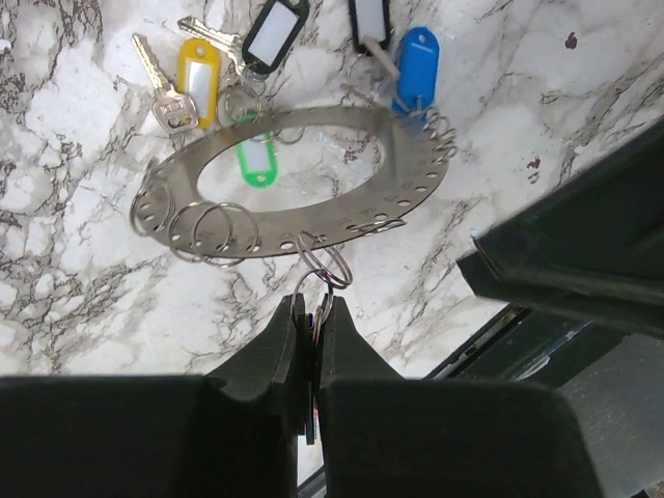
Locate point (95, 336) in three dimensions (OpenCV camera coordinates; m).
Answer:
(-0.192, 0.066, 0.323)

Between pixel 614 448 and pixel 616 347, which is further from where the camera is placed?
pixel 614 448

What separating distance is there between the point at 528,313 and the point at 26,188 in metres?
0.410

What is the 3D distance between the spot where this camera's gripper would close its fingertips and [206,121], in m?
0.153

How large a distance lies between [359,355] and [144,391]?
61 millimetres

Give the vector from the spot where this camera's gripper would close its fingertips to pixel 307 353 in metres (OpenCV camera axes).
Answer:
(-0.001, 0.009, -0.036)

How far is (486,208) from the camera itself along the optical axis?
12.08 inches

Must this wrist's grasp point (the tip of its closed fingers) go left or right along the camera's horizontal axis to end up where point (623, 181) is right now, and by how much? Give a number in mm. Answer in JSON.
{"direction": "right", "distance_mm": 85}

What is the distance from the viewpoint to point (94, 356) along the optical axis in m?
0.335

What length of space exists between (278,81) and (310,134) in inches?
1.45

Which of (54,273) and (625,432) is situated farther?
(625,432)

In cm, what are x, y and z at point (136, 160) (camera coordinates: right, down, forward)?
(-12.3, -5.8, 25.0)

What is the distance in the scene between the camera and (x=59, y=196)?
0.256m

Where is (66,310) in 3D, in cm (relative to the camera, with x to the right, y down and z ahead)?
(-20.4, 4.3, 30.5)

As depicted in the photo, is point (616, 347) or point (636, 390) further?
point (636, 390)

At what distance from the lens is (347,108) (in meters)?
0.247

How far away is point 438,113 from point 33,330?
33.9 centimetres

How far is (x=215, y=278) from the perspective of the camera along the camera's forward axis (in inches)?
12.13

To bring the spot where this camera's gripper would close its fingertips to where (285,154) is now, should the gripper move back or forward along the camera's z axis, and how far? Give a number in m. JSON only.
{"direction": "forward", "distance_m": 0.112}

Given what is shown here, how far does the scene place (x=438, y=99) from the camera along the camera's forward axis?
0.255 meters

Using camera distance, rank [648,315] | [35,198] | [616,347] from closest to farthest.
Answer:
[648,315], [35,198], [616,347]

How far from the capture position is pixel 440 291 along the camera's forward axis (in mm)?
348

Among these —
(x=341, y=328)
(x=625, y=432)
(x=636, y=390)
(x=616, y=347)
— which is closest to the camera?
(x=341, y=328)

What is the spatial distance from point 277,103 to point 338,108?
0.037 m

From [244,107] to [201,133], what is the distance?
1.21 inches

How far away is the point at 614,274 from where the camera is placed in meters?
0.104

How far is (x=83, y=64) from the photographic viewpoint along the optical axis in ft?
0.714
